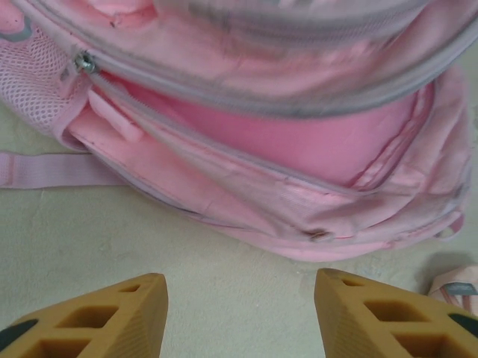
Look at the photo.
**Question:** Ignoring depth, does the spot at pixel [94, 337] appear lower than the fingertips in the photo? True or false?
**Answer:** True.

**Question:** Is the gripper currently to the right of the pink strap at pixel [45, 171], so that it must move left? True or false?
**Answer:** true

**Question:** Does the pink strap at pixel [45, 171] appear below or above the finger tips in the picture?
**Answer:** The pink strap at pixel [45, 171] appears above the finger tips in the picture.

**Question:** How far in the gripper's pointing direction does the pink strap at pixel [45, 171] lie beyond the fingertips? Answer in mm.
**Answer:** It's 122 mm.

